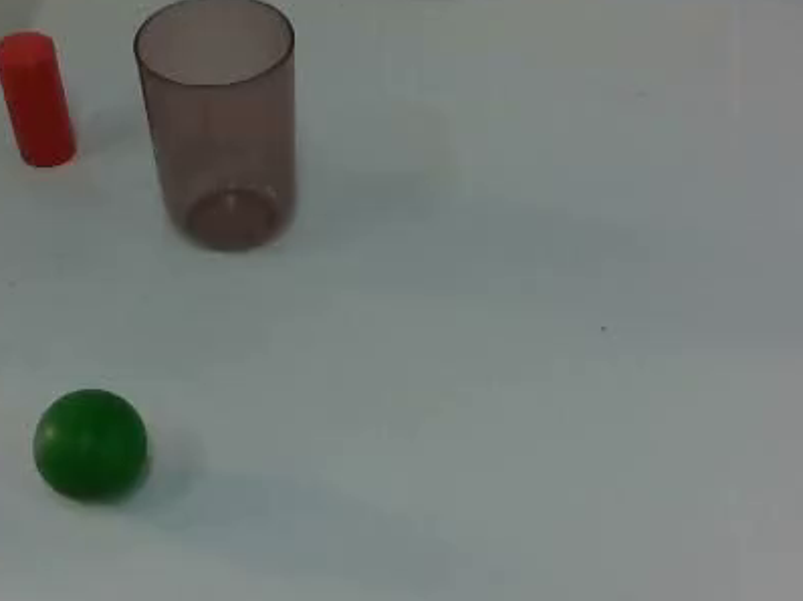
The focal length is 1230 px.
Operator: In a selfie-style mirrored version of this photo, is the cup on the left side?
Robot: no
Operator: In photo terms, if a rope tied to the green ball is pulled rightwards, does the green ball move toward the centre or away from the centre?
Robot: toward the centre
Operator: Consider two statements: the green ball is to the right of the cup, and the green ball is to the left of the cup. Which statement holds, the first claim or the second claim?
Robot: the second claim
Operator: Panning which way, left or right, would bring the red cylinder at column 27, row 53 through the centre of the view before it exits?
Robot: left
